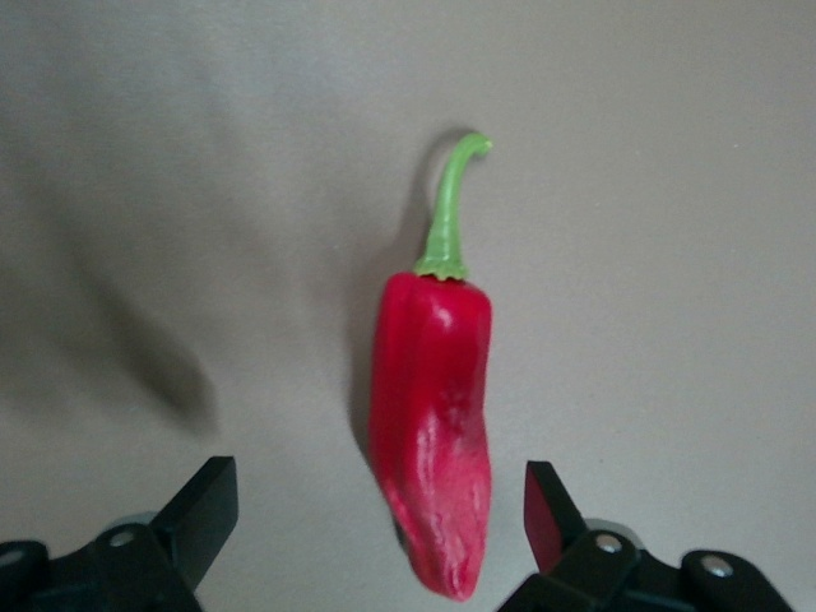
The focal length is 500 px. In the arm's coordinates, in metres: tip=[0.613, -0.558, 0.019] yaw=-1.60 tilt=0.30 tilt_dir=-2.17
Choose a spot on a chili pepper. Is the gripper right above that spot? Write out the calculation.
Chili pepper: at (434, 435)
Going straight down, the gripper lands at: (380, 495)
Gap right in the image ~ 0.016 m
Gap up in the image ~ 0.025 m
Image right, in the arm's axes = (cos(yaw), sin(yaw)) = (cos(-1.60), sin(-1.60)) = (-0.029, -1.000)
Image up, in the arm's axes = (-sin(yaw), cos(yaw)) = (1.000, -0.029)
Move = gap right * image right + gap up * image up = 0.016 * (-0.029, -1.000) + 0.025 * (1.000, -0.029) = (0.025, -0.017) m
New position = tip + move = (0.613, -0.558) + (0.025, -0.017) = (0.638, -0.575) m
Length of the move = sqrt(0.025**2 + (-0.017)**2) = 0.030 m
Lined up (within 0.02 m)? 0.030 >= 0.02, so no
